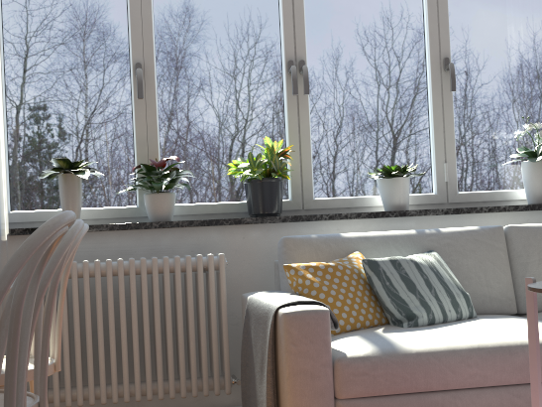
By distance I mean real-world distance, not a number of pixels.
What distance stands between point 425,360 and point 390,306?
461mm

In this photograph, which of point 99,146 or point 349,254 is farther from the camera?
point 99,146

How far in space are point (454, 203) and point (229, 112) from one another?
1248mm

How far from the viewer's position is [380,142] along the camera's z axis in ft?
14.8

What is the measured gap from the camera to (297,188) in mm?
4388

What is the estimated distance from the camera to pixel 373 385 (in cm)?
302

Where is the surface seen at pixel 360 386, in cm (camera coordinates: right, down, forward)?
(31, 63, 301)

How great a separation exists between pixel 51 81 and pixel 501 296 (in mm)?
2327

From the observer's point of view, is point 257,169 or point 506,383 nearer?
point 506,383

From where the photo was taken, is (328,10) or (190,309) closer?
(190,309)

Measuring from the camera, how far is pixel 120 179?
4264mm

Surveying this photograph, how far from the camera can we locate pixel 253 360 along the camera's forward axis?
11.4 feet

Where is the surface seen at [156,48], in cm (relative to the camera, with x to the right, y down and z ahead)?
(-57, -76, 432)

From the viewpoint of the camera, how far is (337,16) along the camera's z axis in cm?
450

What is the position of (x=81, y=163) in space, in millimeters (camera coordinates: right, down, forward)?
(-866, -183, 4001)

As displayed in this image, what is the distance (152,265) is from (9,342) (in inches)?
99.7

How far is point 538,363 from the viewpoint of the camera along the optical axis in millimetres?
2711

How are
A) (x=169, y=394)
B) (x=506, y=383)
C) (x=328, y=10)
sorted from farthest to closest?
(x=328, y=10), (x=169, y=394), (x=506, y=383)

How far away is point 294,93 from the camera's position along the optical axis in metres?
4.32

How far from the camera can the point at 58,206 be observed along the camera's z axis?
4.21 metres

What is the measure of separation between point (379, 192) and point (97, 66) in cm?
154

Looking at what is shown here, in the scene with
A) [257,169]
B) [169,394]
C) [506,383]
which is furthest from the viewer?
[257,169]

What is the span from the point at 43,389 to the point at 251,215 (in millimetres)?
2312
